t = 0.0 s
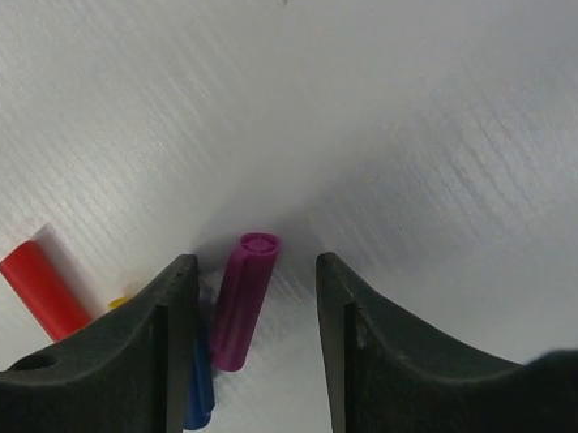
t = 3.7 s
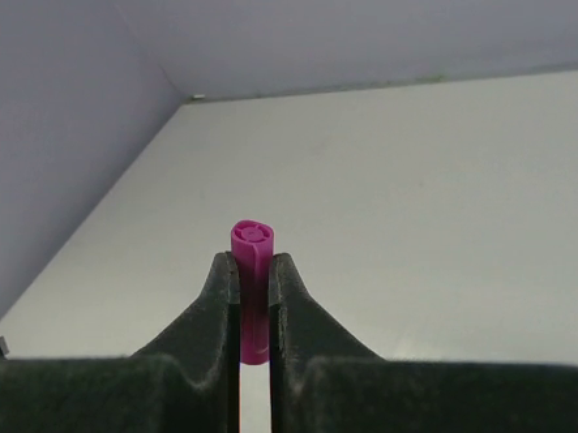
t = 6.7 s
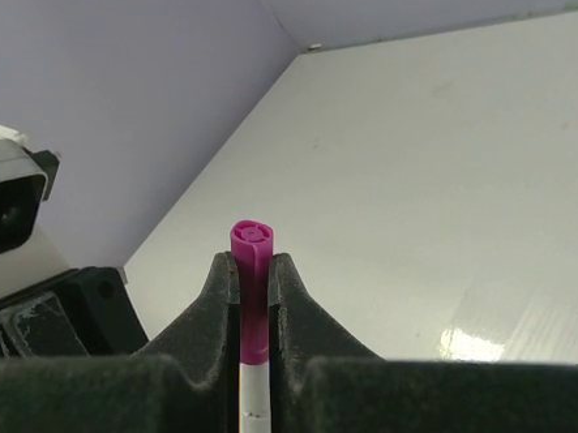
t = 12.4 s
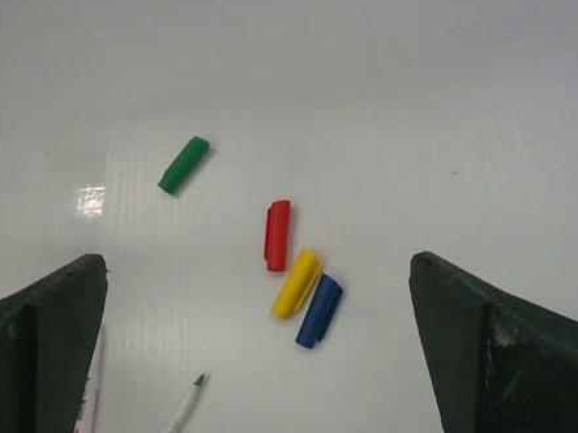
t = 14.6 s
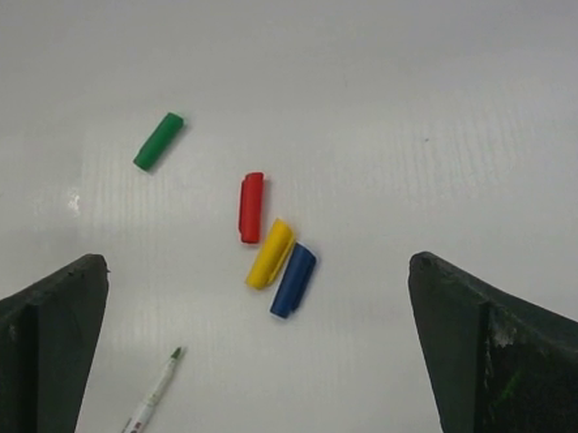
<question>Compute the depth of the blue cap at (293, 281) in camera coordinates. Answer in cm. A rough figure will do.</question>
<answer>29</answer>
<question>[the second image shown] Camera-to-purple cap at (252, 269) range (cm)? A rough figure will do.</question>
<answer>13</answer>
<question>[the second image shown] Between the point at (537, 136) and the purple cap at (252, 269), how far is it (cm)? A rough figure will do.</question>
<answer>46</answer>
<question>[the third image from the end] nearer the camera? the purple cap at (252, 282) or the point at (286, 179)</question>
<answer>purple cap at (252, 282)</answer>
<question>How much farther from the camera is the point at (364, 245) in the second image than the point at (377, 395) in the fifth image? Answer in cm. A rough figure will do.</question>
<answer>24</answer>
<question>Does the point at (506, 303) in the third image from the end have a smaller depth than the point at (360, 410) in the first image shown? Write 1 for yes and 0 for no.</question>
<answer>0</answer>
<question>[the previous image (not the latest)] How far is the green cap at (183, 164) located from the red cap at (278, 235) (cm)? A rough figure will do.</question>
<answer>8</answer>
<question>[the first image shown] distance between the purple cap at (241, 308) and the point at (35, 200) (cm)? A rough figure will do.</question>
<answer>7</answer>
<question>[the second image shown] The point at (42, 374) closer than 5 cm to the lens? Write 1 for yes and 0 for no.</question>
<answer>1</answer>
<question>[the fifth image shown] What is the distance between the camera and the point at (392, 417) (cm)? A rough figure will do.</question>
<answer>27</answer>
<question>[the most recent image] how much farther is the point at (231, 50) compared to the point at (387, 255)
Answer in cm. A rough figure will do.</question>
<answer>5</answer>
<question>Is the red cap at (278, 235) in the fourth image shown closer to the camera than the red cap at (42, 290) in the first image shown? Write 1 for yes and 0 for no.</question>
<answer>0</answer>
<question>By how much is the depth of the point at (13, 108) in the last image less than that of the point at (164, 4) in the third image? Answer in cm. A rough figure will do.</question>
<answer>44</answer>
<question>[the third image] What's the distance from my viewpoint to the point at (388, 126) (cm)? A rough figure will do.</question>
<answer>63</answer>
